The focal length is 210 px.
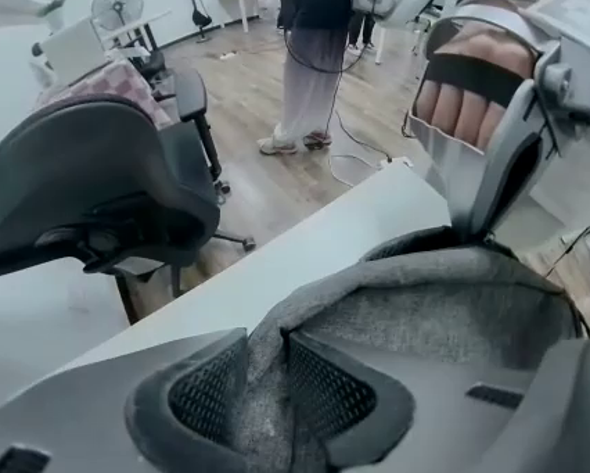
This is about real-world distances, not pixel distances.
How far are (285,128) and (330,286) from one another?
1.217 metres

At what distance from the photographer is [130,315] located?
748 mm

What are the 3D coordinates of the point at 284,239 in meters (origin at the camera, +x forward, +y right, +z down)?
(0.191, -0.009, 0.003)

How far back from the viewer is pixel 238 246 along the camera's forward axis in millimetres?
946

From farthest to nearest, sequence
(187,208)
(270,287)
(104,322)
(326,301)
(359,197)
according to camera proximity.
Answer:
(104,322)
(187,208)
(359,197)
(270,287)
(326,301)

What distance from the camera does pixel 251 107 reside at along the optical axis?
1.455 metres

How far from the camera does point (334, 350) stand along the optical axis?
0.286ft

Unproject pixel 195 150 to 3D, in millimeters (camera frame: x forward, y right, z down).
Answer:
(660, -349, -309)

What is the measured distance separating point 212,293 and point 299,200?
966mm

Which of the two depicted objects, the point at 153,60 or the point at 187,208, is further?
the point at 153,60

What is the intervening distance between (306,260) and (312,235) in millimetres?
25

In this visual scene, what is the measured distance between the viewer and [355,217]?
204mm

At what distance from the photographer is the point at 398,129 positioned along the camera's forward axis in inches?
54.29

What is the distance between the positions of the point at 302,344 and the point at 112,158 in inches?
7.58

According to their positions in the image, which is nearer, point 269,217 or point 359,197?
point 359,197

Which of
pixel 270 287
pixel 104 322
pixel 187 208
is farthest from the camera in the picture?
pixel 104 322

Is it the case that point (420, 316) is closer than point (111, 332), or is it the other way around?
point (420, 316)

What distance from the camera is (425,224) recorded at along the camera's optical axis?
0.205 m

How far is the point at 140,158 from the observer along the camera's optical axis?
0.151 metres

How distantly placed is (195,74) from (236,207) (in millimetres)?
673

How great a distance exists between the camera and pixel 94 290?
59.2 cm

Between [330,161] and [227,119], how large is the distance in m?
0.847

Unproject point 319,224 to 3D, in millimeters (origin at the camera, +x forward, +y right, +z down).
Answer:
(199, 23, -12)
